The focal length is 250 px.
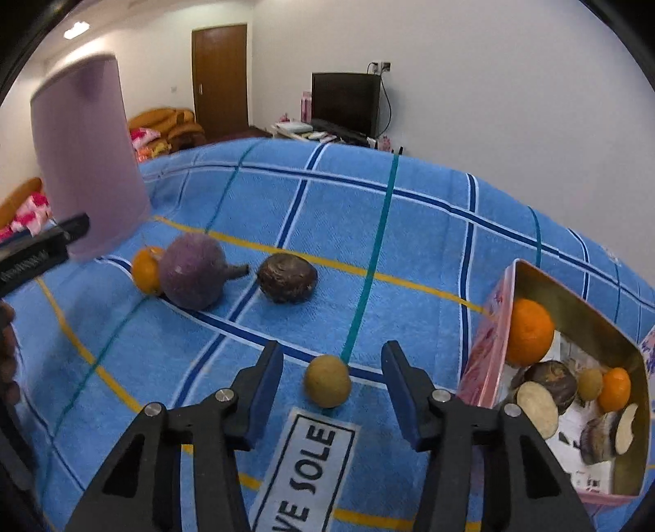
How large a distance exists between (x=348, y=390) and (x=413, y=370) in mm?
43

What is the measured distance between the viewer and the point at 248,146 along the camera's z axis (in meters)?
0.245

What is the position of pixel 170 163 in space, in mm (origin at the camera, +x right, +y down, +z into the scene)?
(-226, -168, 273)

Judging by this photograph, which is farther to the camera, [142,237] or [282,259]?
[142,237]

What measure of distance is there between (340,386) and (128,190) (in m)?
0.297

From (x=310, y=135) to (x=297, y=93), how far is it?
3.262 feet

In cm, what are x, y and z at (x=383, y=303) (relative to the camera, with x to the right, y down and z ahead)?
(3.7, 1.5, 17.4)

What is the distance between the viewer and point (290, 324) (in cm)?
15.9

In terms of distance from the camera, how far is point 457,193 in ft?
0.655

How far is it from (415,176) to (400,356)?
177 millimetres

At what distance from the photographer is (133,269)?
14.7cm

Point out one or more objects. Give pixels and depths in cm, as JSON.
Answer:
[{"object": "small tan fruit", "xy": [326, 381], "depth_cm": 11.4}]

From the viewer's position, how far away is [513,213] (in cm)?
18.8

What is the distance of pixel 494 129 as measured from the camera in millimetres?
838

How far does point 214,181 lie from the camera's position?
235mm

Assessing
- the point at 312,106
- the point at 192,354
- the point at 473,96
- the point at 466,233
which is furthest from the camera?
the point at 312,106

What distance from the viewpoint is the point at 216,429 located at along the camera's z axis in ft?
0.184

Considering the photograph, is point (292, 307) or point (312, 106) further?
point (312, 106)
